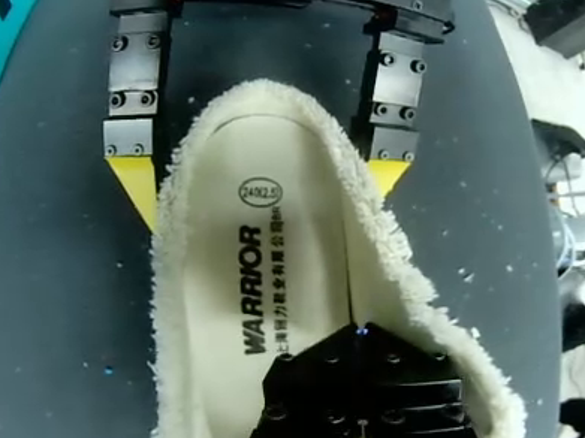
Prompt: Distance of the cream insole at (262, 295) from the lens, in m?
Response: The camera is 0.121 m from the cream insole at (262, 295).

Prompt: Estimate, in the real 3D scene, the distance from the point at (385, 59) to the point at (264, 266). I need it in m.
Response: approx 0.092 m

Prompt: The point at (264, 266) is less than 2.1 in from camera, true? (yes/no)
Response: No

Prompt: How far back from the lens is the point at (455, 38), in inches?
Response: Around 8.0 in.

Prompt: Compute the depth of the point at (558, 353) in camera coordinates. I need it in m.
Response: Close to 0.185 m.

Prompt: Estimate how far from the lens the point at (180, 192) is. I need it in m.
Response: Approximately 0.108 m.

